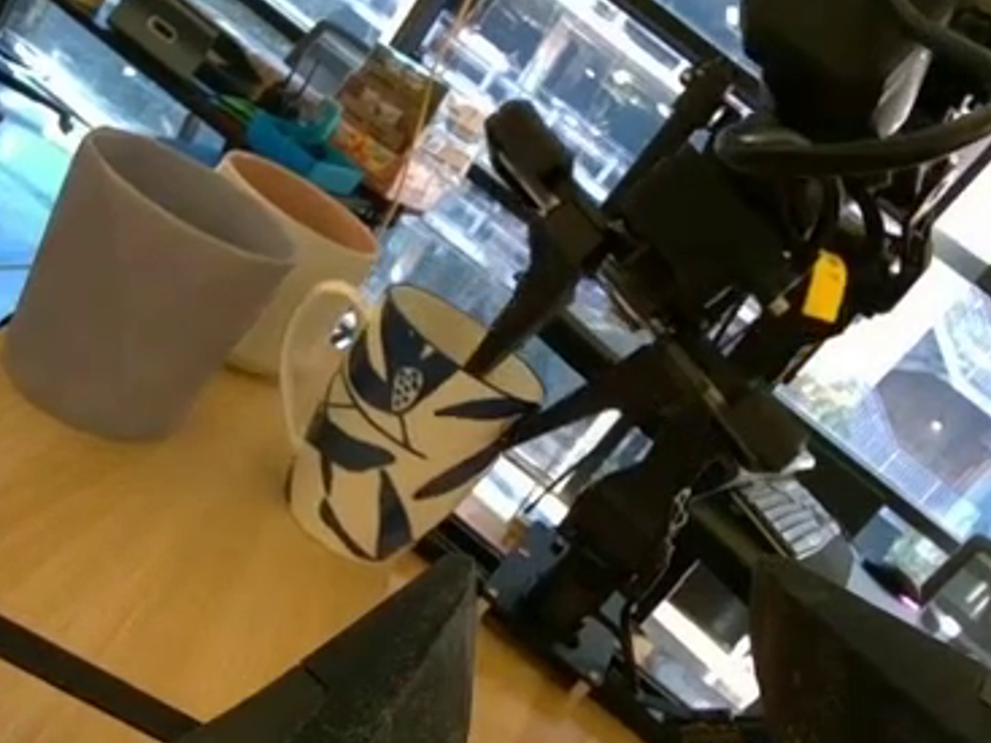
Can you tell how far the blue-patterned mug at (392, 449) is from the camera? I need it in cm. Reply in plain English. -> Relative to the camera, the blue-patterned mug at (392, 449) sits at a depth of 36 cm.
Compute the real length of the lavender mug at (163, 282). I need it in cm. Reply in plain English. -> The estimated length of the lavender mug at (163, 282) is 12 cm.
